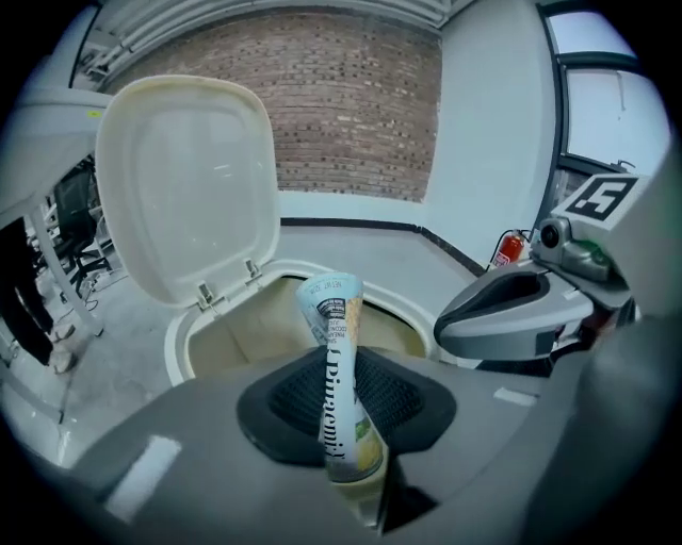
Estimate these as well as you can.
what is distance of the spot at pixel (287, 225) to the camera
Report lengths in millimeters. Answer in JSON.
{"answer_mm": 1616}
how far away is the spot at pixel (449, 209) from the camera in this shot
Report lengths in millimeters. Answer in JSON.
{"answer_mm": 1293}
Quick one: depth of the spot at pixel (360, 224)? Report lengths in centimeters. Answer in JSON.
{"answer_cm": 171.6}
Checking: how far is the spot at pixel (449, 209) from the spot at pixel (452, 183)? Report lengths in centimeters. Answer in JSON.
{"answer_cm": 24.6}
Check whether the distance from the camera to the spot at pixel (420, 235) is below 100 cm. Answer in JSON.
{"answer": false}
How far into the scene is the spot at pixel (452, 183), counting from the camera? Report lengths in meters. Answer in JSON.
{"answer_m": 1.207}
